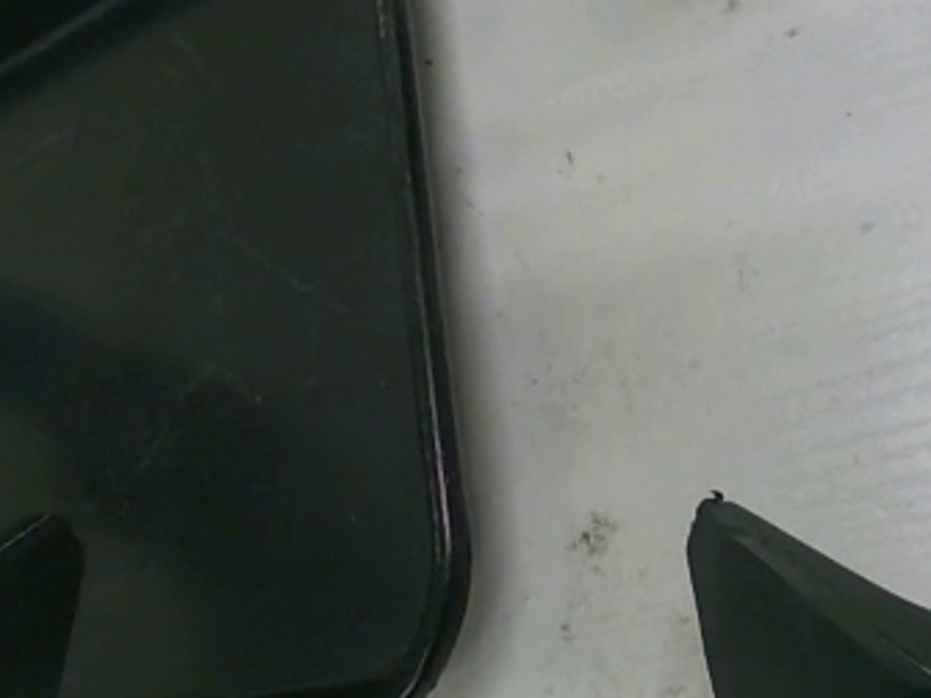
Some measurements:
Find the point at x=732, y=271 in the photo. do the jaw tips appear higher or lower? lower
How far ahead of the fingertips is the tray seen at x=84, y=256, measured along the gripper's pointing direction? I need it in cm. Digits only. 15.1
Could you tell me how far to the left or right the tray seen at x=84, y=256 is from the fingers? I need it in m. left 0.090
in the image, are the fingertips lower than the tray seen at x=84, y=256 yes
